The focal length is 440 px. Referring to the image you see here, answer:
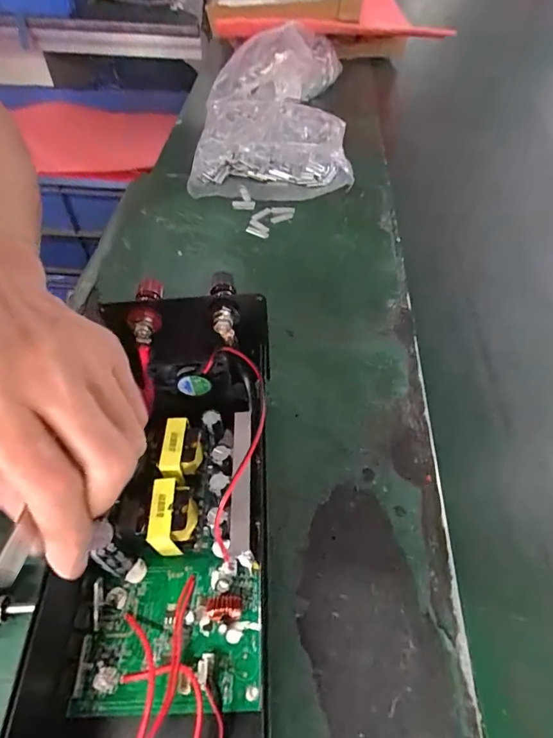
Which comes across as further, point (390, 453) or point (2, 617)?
point (390, 453)

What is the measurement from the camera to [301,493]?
285mm

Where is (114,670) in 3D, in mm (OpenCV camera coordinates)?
(-79, 147, 214)

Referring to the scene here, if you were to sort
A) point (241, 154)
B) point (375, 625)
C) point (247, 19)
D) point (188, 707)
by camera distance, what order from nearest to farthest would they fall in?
point (188, 707), point (375, 625), point (241, 154), point (247, 19)

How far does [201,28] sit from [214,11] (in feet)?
0.67

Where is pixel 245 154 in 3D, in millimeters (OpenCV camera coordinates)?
(-34, -231, 475)

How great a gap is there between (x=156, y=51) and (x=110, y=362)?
89.0cm

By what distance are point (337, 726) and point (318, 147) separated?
0.48 metres

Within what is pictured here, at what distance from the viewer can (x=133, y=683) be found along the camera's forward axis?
21.1 cm

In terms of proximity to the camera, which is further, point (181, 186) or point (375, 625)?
point (181, 186)

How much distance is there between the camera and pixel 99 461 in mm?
162

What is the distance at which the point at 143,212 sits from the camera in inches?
17.73

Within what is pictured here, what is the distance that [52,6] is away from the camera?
74.9cm

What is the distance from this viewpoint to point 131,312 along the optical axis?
9.94 inches

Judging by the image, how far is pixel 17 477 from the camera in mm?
155

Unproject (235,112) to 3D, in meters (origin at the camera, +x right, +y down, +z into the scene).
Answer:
(-0.048, -0.303, 0.520)

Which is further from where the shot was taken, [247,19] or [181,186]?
[247,19]

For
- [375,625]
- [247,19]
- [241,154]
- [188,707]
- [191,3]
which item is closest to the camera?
[188,707]

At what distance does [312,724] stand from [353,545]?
0.09 metres

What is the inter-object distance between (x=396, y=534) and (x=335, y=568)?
0.146 ft

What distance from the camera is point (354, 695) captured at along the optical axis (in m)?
0.22

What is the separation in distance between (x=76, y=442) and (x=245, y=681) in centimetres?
14.7

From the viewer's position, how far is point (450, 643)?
23.3 cm
